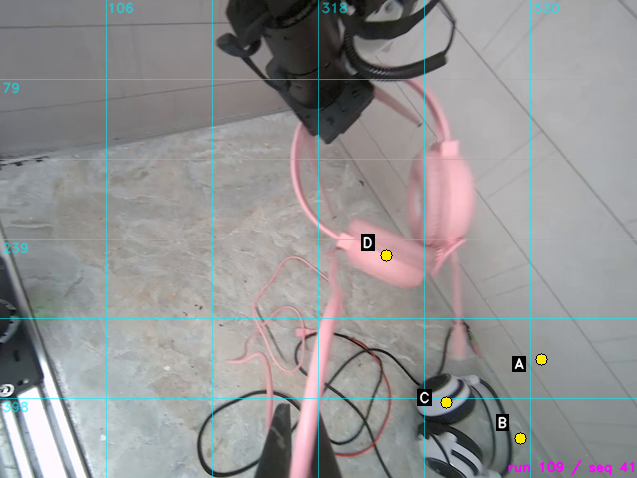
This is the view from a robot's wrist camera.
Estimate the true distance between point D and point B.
About 620 millimeters.
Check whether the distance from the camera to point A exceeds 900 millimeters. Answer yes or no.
No.
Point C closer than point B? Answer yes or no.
Yes.
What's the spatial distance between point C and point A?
About 261 millimeters.
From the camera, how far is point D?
About 305 millimeters.
